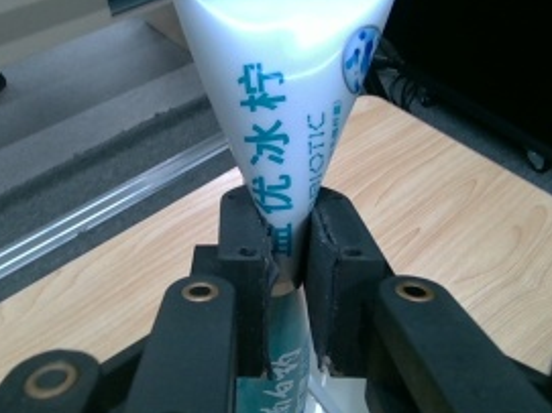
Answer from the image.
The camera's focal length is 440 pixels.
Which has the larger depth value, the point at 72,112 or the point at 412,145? The farther one is the point at 72,112.
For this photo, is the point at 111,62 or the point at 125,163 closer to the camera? The point at 125,163 is closest.
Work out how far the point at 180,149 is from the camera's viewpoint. It's 139 centimeters away.
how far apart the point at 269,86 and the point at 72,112 About 163 centimeters, straight-line.
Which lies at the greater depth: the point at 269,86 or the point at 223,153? The point at 223,153, I'd say.
